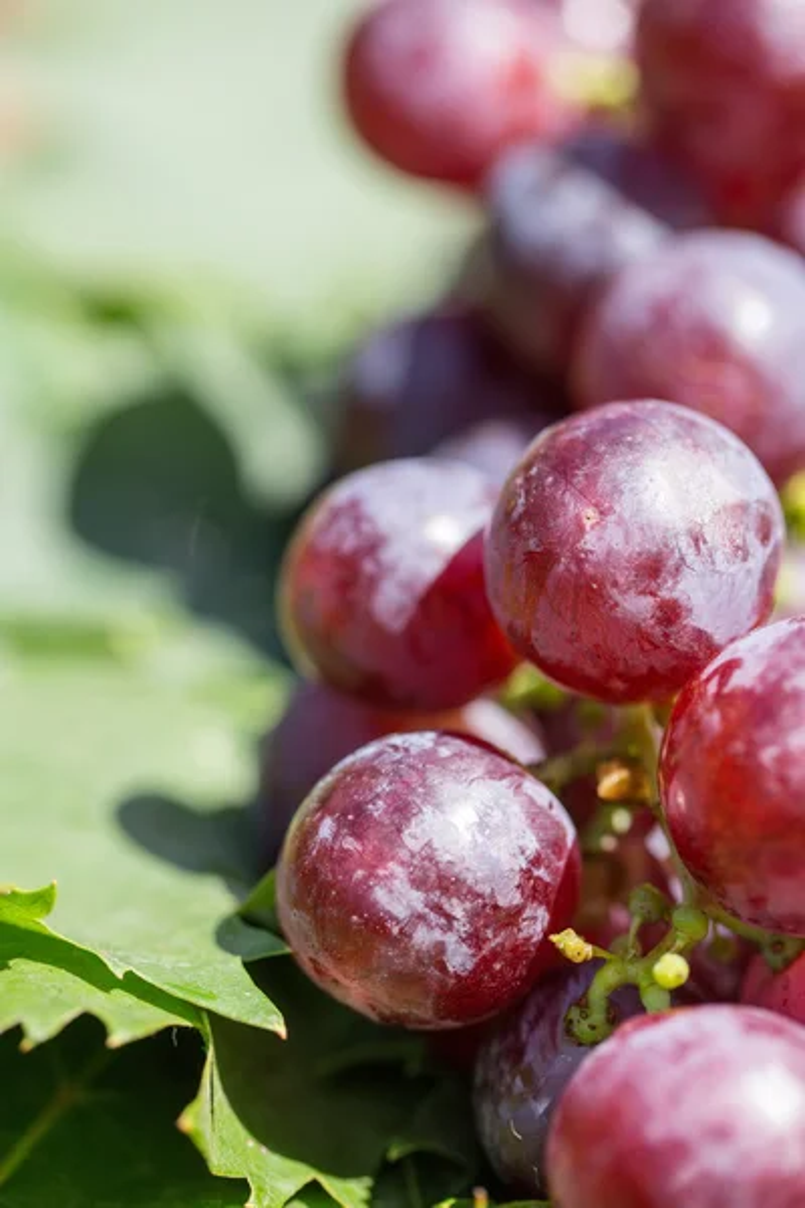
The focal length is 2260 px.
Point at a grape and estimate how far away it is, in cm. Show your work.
Location: (632, 548)
Edge pixels: (532, 661), (733, 439)
Size in pixels = √((733 − 532)² + (661 − 439)²) = 299 px
Real size ≈ 2.3 cm
Depth = focal length × real size ÷ size in pixels = 2260 × 2.3 ÷ 299 = 17.4 cm
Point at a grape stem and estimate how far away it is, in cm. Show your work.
Location: (632, 975)
Edge pixels: (572, 1035), (703, 915)
Size in pixels = √((703 − 572)² + (1035 − 915)²) = 178 px
Real size ≈ 1.3 cm
Depth = focal length × real size ÷ size in pixels = 2260 × 1.3 ÷ 178 = 16.5 cm
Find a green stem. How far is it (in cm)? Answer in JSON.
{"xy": [572, 766], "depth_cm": 18.1}
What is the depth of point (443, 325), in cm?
25.5
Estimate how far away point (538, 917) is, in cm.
16.8
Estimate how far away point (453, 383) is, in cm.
24.6
